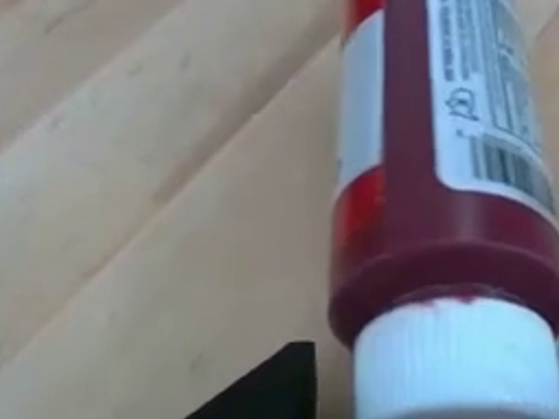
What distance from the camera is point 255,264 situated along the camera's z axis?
13.6cm

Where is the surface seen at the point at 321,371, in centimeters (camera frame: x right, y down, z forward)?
(0.7, 2.7, 11.7)

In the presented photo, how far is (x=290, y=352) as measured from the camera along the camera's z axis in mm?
100

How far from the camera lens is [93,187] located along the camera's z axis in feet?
0.52

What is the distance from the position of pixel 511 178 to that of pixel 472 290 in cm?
1.7

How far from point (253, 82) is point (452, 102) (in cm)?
7.9

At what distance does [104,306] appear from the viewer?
13.7 cm

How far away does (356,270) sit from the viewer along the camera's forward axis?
0.09m

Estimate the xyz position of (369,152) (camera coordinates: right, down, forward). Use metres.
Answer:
(0.013, -0.008, 0.098)

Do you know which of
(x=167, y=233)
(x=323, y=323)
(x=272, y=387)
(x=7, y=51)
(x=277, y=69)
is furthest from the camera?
(x=7, y=51)

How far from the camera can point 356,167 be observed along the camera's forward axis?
0.10 metres

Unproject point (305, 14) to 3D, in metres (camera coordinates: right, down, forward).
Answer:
(0.007, -0.049, 0.185)

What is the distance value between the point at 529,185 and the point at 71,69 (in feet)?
0.43

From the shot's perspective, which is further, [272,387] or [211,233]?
[211,233]

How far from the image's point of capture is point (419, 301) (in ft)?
0.28

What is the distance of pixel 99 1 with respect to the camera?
207 mm

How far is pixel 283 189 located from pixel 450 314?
6.9 centimetres

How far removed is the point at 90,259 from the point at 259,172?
0.122 ft

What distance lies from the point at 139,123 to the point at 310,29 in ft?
0.15

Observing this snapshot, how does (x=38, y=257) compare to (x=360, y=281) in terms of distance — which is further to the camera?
(x=38, y=257)

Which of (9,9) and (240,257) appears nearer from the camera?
(240,257)

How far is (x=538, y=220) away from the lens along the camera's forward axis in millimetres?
88

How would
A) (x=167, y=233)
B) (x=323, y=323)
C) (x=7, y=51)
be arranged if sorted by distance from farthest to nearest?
(x=7, y=51) → (x=167, y=233) → (x=323, y=323)
